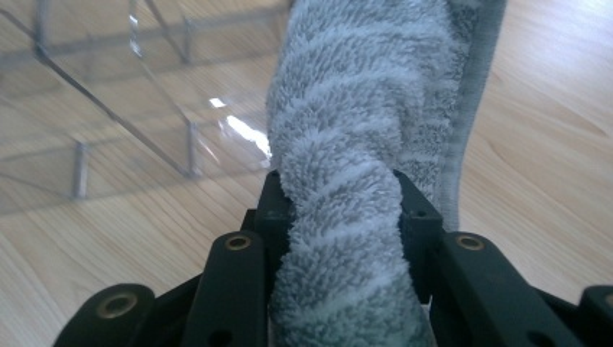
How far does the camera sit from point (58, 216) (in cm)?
20.6

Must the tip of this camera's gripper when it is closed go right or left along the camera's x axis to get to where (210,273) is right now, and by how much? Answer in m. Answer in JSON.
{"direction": "left", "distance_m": 0.028}

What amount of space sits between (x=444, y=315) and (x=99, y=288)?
0.20 metres

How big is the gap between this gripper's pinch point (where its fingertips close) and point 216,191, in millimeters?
116

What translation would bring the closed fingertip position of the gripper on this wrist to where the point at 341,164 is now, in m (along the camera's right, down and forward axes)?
(0.000, -0.009, -0.032)

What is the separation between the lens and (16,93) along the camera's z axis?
0.803 feet

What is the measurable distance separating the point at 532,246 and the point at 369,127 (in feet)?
0.54

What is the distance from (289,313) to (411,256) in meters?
0.03

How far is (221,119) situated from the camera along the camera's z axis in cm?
22.6

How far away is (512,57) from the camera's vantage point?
0.765 ft

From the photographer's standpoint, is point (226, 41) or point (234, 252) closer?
point (234, 252)

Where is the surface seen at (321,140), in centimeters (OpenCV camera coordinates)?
(0.4, -0.8, 8.4)

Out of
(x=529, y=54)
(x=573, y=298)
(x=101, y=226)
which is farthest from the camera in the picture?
(x=529, y=54)

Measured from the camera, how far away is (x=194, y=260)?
7.52 inches

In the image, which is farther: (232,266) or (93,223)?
(93,223)

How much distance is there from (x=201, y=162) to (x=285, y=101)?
5.51 inches

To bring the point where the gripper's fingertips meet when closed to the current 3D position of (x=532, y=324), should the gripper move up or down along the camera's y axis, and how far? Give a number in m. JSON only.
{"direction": "down", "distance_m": 0.017}

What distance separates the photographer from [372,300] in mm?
67

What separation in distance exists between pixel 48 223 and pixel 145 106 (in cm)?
10.1

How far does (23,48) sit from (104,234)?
0.19 m

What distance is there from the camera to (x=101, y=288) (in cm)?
18.8

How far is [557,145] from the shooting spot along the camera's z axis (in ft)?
0.68

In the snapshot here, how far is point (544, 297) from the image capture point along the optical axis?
0.06 meters

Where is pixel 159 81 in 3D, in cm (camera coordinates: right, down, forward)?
(-11.3, -7.0, 24.1)

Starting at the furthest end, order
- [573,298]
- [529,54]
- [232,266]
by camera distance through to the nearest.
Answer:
1. [529,54]
2. [573,298]
3. [232,266]

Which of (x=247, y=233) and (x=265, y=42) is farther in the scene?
(x=265, y=42)

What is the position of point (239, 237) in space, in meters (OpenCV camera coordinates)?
(-0.016, 0.015, 0.075)
